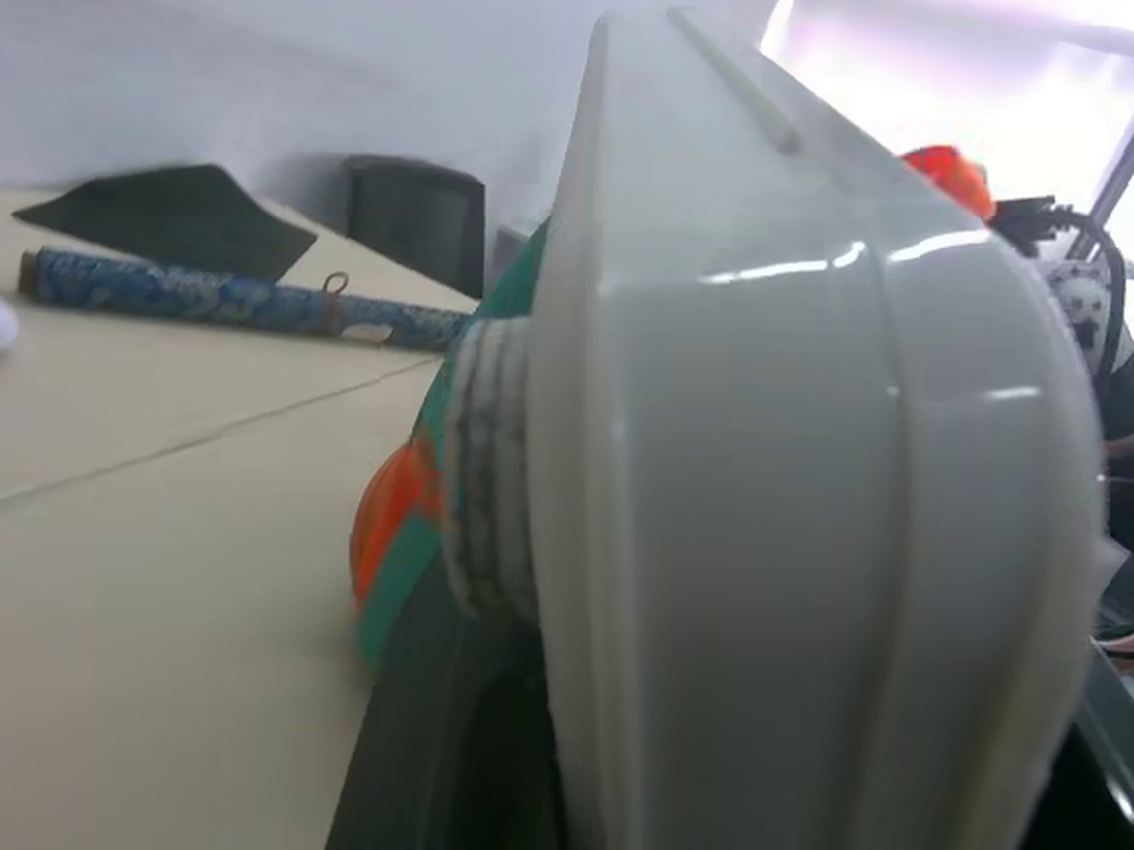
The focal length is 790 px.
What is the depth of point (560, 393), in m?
0.057
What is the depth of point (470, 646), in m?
0.062
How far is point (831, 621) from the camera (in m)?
0.052
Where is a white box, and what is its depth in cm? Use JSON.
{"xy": [801, 496], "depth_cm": 5.2}
